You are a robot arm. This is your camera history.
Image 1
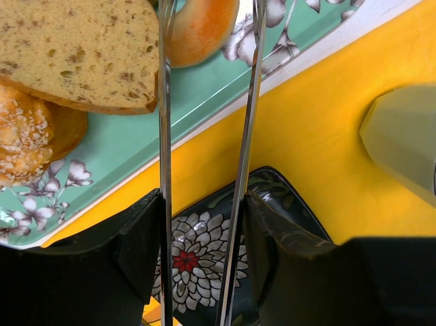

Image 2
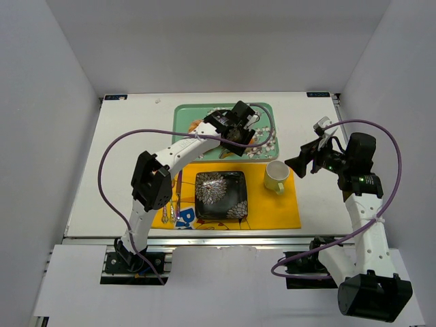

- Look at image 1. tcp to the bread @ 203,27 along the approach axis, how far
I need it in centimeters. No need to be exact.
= 12
